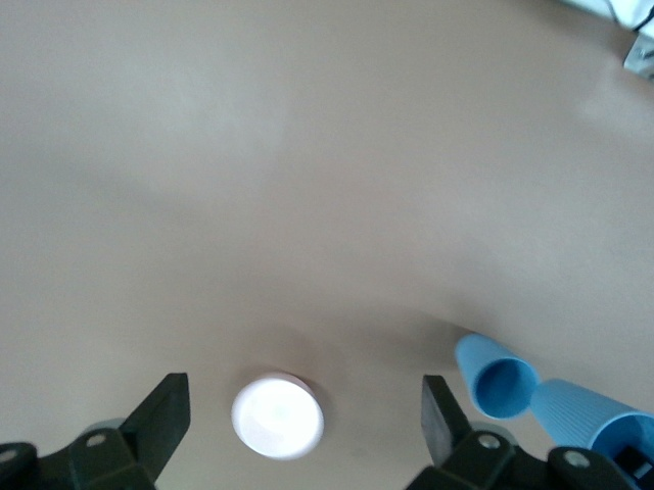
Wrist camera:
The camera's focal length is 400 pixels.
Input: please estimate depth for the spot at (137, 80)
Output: Along the camera's viewing axis, the spot at (137, 80) is 512 millimetres out.
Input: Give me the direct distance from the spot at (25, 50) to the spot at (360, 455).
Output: A string stretched from the spot at (25, 50) to the spot at (360, 455) would measure 725 millimetres.
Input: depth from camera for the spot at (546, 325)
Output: Relative to the camera, the spot at (546, 325) sits at a depth of 550 millimetres.
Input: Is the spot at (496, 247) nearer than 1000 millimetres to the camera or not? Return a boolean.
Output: True
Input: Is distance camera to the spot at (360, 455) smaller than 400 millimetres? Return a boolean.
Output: False
